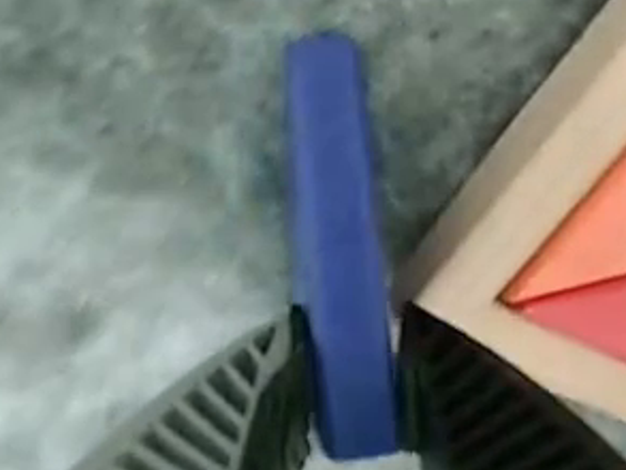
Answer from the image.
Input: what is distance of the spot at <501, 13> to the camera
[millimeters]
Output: I'd estimate 107 millimeters.
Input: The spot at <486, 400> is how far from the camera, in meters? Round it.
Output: That's 0.10 meters.
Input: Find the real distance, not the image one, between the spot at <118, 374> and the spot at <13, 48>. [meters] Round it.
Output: Somewhere around 0.05 meters.
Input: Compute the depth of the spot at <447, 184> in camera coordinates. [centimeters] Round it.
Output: It's about 12 centimeters away.
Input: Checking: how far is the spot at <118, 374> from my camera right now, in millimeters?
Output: Looks like 139 millimeters.
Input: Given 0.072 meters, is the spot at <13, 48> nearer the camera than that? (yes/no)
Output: No.
